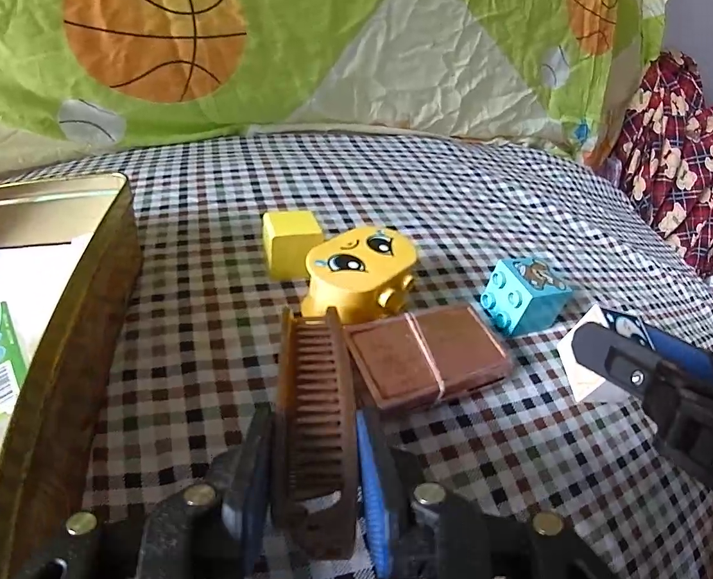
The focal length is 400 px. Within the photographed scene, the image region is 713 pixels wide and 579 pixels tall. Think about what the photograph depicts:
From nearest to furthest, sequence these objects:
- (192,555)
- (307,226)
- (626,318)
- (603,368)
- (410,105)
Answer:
(192,555)
(603,368)
(626,318)
(307,226)
(410,105)

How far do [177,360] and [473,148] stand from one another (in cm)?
41.0

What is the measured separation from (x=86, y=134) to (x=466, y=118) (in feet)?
1.35

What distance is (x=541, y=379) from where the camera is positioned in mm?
186

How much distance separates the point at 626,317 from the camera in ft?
0.49

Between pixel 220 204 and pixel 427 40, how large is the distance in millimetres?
278

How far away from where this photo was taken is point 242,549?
0.06 m

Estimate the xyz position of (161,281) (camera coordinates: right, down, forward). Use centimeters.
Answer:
(-10.3, -0.6, 19.1)

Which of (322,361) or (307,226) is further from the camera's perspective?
(307,226)

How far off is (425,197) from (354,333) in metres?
0.20

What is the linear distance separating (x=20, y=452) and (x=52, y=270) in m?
0.15

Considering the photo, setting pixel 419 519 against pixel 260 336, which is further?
pixel 260 336

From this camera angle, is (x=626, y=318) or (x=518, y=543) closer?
(x=518, y=543)

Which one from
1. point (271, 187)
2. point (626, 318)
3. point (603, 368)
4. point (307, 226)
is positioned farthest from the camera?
point (271, 187)

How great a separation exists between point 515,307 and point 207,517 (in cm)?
17.9

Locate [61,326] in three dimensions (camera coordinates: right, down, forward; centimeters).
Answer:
(-9.5, 1.0, 10.1)

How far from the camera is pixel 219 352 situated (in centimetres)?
16.3

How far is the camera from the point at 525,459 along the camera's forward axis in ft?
0.48

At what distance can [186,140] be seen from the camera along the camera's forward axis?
13.14 inches

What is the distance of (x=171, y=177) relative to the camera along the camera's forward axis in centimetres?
27.6

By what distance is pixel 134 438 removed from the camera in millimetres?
123

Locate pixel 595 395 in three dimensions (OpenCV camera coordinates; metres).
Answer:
(0.106, 0.044, 0.144)

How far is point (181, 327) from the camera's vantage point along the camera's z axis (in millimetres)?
169
